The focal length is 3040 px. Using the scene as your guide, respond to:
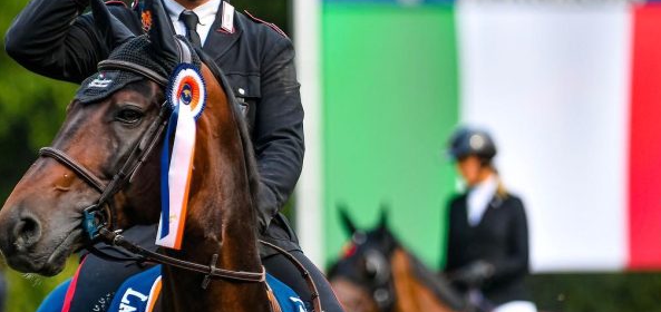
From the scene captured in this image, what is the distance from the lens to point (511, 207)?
23096 millimetres

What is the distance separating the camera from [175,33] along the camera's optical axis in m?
9.30

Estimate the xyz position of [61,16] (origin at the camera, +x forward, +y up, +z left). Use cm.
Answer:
(984, 45, 87)

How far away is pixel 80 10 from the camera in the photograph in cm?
998

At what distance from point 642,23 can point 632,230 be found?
7.34 ft

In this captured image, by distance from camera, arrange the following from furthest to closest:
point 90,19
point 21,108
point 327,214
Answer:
point 21,108
point 327,214
point 90,19

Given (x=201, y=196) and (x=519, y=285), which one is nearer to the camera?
(x=201, y=196)

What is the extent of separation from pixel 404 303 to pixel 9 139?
32092 mm

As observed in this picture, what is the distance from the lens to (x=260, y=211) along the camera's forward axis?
9.63 meters

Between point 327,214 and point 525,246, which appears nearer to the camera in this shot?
point 525,246

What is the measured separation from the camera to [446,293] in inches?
872

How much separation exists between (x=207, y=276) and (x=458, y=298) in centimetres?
1311

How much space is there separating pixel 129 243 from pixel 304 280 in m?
1.88

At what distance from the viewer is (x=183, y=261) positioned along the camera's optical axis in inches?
358

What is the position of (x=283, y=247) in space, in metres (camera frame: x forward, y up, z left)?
(10.70, -0.32, 0.16)

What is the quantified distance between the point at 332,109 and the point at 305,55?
1.06 m

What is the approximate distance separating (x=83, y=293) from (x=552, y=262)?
20.9 meters

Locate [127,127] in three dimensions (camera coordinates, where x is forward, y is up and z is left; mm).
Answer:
(8835, 83, 590)

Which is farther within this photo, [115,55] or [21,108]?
[21,108]

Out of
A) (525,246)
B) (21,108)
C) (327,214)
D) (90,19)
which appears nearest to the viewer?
(90,19)

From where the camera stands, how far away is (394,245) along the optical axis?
74.7 feet

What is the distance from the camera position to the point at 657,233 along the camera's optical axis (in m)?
31.1

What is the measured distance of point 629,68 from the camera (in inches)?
1261
